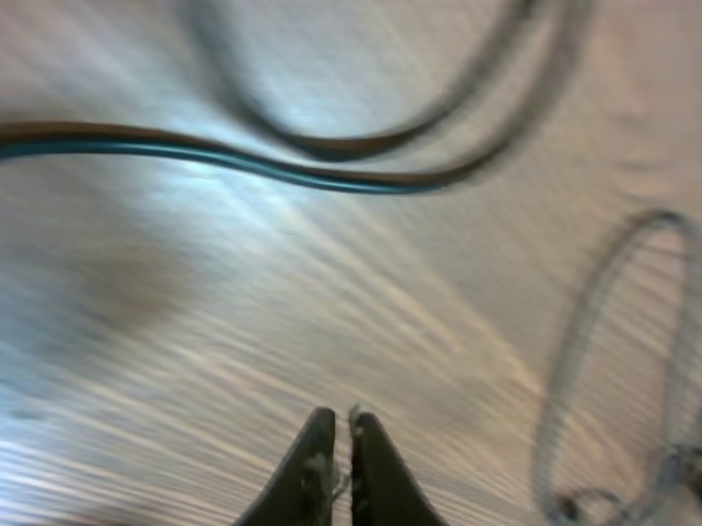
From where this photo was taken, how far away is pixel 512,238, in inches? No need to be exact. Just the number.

8

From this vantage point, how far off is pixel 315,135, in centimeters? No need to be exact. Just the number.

14

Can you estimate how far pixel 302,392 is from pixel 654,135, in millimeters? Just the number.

212

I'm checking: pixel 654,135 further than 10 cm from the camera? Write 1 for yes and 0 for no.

1

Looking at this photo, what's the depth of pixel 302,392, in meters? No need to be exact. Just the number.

0.18

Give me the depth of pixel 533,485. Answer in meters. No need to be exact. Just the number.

0.30

